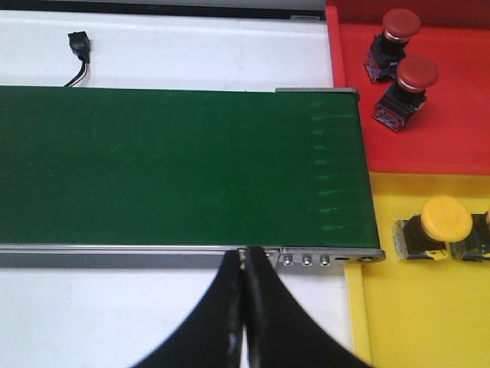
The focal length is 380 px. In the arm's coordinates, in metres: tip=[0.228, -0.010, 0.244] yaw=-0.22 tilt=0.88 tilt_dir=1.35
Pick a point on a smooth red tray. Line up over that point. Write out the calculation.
Smooth red tray: at (445, 139)
Spot straight below the gripper: (252, 349)
Error right in the image ≈ 0.211 m
Error up in the image ≈ 0.203 m
Image right, in the arm's axes = (cos(yaw), sin(yaw)) = (cos(-0.22), sin(-0.22)) = (0.976, -0.218)
Image up, in the arm's axes = (-sin(yaw), cos(yaw)) = (0.218, 0.976)
Move = error right · image right + error up · image up = 0.211 · (0.976, -0.218) + 0.203 · (0.218, 0.976) = (0.250, 0.152) m
New position = tip + move = (0.228, -0.010) + (0.250, 0.152) = (0.478, 0.142) m
Length of the move = √(0.250² + 0.152²) = 0.293 m
Already lined up (within 0.02 m)? 0.293 ≥ 0.02, so no
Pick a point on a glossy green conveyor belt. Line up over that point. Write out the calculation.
Glossy green conveyor belt: at (104, 166)
Spot straight below the gripper: (252, 349)
Error right in the image ≈ -0.120 m
Error up in the image ≈ 0.133 m
Image right, in the arm's axes = (cos(yaw), sin(yaw)) = (cos(-0.22), sin(-0.22)) = (0.976, -0.218)
Image up, in the arm's axes = (-sin(yaw), cos(yaw)) = (0.218, 0.976)
Move = error right · image right + error up · image up = -0.120 · (0.976, -0.218) + 0.133 · (0.218, 0.976) = (-0.088, 0.156) m
New position = tip + move = (0.228, -0.010) + (-0.088, 0.156) = (0.140, 0.146) m
Length of the move = √((-0.088)² + 0.156²) = 0.179 m
Already lined up (within 0.02 m)? 0.179 ≥ 0.02, so no
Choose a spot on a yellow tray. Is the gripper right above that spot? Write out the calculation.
Yellow tray: at (421, 312)
Spot straight below the gripper: (252, 349)
Error right in the image ≈ 0.146 m
Error up in the image ≈ 0.029 m
Image right, in the arm's axes = (cos(yaw), sin(yaw)) = (cos(-0.22), sin(-0.22)) = (0.976, -0.218)
Image up, in the arm's axes = (-sin(yaw), cos(yaw)) = (0.218, 0.976)
Move = error right · image right + error up · image up = 0.146 · (0.976, -0.218) + 0.029 · (0.218, 0.976) = (0.149, -0.004) m
New position = tip + move = (0.228, -0.010) + (0.149, -0.004) = (0.377, -0.014) m
Length of the move = √(0.149² + (-0.004)²) = 0.149 m
Lined up (within 0.02 m)? 0.149 ≥ 0.02, so no
